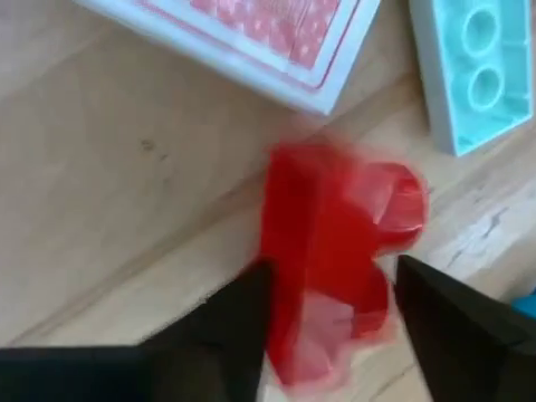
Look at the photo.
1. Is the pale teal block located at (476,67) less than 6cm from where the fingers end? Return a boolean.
false
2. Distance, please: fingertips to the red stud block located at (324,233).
From the fingertips, the distance to the red stud block located at (324,233) comes to 2.7cm.
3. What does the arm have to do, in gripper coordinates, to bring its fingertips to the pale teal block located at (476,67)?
The hand-frame displacement from the fingertips to the pale teal block located at (476,67) is 4.1cm to the right, 5.7cm up and 1.4cm forward.
